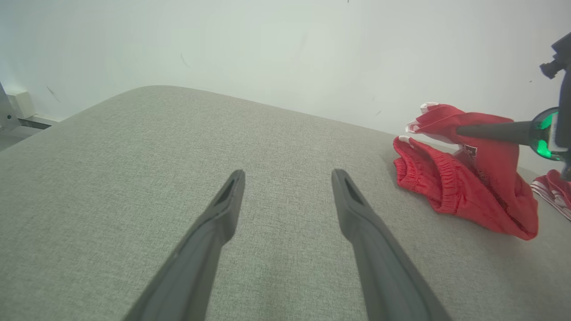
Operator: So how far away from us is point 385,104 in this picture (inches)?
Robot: 25.1
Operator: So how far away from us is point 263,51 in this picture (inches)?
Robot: 22.6
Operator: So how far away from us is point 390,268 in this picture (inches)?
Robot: 2.4
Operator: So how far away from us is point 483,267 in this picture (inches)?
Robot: 9.0
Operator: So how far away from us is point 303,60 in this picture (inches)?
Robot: 23.0
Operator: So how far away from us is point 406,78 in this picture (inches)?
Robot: 23.3
